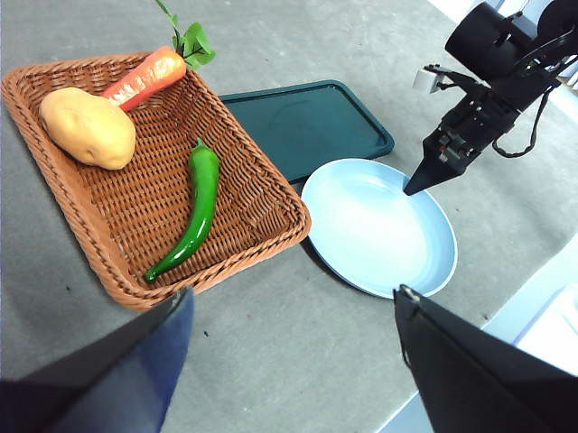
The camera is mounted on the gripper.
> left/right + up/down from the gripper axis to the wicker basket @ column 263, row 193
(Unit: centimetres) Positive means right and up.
(-3.5, -5.6)
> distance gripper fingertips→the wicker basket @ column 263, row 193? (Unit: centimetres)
31.3
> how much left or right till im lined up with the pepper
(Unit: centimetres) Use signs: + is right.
-10.0
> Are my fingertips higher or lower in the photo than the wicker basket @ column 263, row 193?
lower
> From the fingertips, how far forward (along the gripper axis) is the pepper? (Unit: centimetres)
27.1
